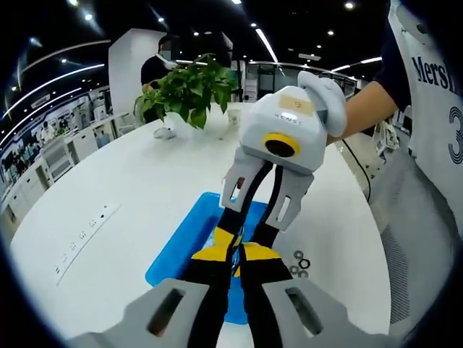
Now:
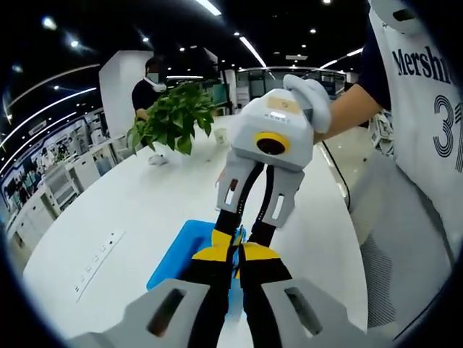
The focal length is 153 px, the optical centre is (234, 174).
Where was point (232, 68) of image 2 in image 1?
[243, 59]
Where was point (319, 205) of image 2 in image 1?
[339, 194]
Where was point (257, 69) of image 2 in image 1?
[268, 63]
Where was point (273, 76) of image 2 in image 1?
[282, 72]
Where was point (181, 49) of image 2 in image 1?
[195, 34]
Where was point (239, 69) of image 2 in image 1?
[250, 61]
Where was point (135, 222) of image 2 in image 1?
[134, 195]
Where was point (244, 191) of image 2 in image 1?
moved
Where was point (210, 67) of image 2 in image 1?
[225, 52]
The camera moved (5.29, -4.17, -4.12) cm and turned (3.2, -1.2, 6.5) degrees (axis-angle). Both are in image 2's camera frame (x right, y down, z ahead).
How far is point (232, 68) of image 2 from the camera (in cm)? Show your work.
Same point in image 1: (243, 59)
Lens distortion: too large to triangulate
Depth by eye ≈ 522.3 cm
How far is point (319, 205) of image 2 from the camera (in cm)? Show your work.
Same point in image 1: (339, 194)
Lens distortion: too large to triangulate
Depth by eye ≈ 34.1 cm
